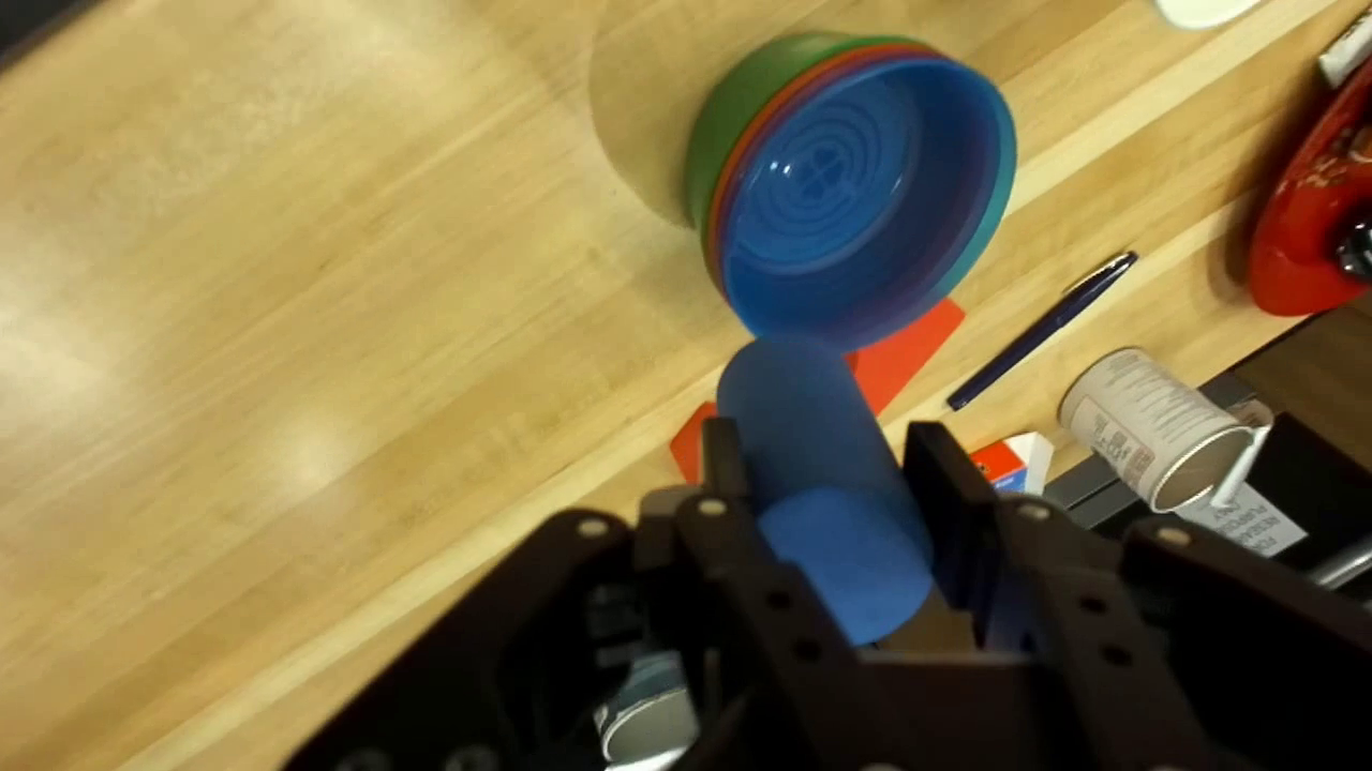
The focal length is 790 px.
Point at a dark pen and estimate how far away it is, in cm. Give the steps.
Position in the image: (1043, 331)
Edge pixels: (947, 407), (1133, 252)
Apparent size = √((1133 − 947)² + (407 − 252)²) = 242 px
Real size ≈ 14.2 cm
Distance = focal length × real size / apparent size = 790 × 14.2 / 242 = 46.4 cm
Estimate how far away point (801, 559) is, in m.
0.14
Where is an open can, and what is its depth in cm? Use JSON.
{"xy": [1148, 429], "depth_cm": 51.4}
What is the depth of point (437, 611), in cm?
43.5
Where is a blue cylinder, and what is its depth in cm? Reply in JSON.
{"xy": [821, 429], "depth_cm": 15.6}
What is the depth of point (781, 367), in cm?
18.3
